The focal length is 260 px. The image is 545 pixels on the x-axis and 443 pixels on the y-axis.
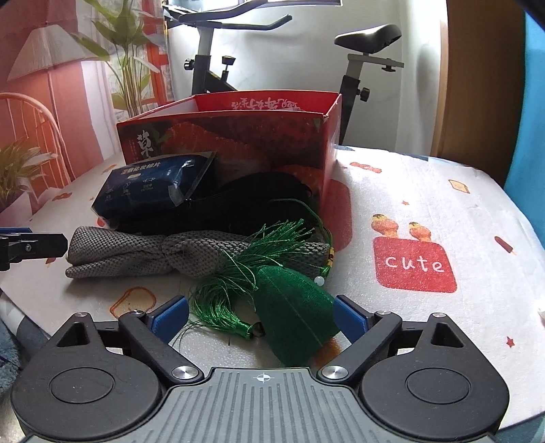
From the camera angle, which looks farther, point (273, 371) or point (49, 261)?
point (49, 261)

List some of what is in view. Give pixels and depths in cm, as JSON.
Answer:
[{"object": "grey knitted cloth", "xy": [164, 252], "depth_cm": 23.0}, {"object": "red box", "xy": [239, 142], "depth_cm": 26.6}, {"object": "green tasselled sachet", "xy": [293, 306], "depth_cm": 15.5}]

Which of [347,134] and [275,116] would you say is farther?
[347,134]

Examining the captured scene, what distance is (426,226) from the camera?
0.28m

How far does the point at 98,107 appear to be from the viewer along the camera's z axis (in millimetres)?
531

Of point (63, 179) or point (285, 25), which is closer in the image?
point (63, 179)

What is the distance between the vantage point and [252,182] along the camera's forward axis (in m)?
0.24

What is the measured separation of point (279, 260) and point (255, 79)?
1178mm

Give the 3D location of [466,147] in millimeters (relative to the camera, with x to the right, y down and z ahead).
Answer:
(527, -231, 461)

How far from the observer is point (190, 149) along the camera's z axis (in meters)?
0.29

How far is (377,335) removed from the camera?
0.08m

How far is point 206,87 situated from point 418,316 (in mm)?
1049

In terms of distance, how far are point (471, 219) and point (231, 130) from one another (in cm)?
35.6

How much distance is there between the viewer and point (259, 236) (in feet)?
0.71

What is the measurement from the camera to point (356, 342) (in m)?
0.08

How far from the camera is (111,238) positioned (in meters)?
0.23

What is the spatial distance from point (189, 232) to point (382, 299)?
0.614ft

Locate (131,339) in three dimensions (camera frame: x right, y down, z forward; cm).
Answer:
(-4.6, 3.6, 7.6)
